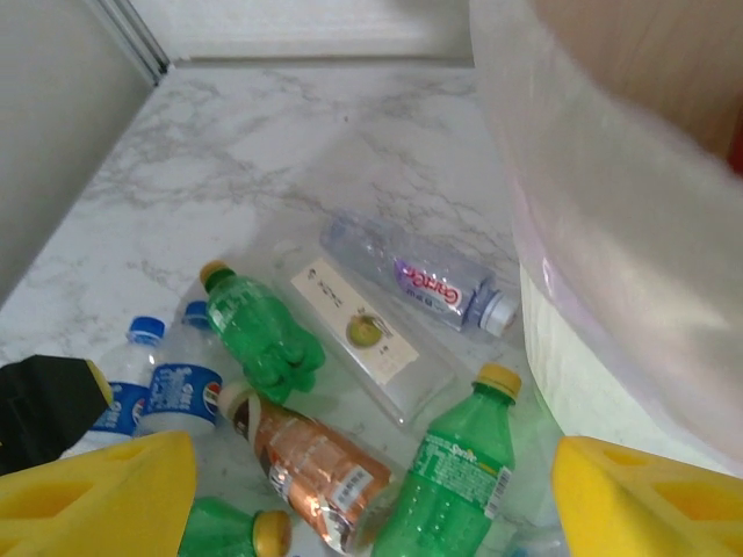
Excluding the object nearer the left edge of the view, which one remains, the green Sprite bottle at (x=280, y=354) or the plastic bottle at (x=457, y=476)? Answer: the plastic bottle
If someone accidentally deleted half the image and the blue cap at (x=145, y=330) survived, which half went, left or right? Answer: right
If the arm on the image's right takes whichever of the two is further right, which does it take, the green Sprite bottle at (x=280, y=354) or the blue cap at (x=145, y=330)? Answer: the green Sprite bottle
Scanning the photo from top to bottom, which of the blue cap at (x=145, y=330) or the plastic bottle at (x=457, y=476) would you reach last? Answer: the plastic bottle
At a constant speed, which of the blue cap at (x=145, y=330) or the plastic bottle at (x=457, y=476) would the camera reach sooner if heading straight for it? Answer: the plastic bottle
